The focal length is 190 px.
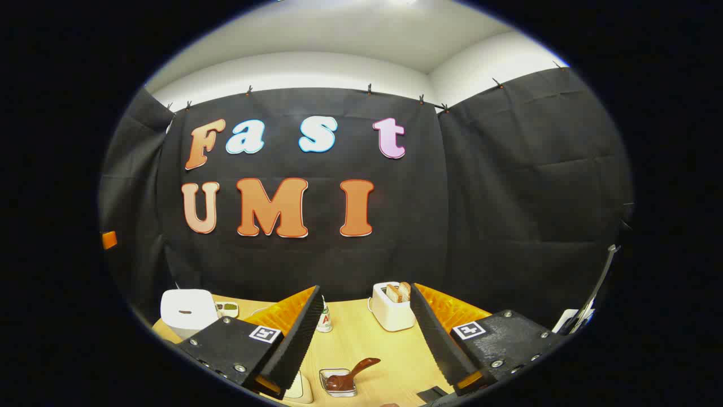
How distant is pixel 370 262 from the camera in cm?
88.7

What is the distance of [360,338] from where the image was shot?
1.529 feet

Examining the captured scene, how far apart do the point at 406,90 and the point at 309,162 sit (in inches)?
44.12

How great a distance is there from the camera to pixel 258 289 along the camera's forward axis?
0.734 m

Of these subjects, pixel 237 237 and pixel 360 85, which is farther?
pixel 360 85

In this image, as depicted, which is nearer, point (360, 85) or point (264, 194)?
point (264, 194)

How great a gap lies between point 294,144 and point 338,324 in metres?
0.928

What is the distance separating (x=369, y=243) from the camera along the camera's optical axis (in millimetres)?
888

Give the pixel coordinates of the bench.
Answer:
(361, 333)

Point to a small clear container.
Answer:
(345, 393)

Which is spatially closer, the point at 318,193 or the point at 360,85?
the point at 318,193

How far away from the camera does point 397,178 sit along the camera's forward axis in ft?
3.053

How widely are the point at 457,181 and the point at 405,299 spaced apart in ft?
2.544

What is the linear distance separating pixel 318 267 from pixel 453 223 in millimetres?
775

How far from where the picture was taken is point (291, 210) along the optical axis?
786 mm

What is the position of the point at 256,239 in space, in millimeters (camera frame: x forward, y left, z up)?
(743, 516, -176)

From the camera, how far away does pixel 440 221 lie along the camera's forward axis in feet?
3.246

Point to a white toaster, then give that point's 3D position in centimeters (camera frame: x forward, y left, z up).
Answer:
[392, 308], at (48.4, -9.0, -36.3)

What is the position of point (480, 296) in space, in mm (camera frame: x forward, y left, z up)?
(674, -597, -520)

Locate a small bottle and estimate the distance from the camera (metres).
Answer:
(325, 320), 0.492 metres

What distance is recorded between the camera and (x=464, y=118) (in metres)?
0.873

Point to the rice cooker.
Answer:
(186, 311)
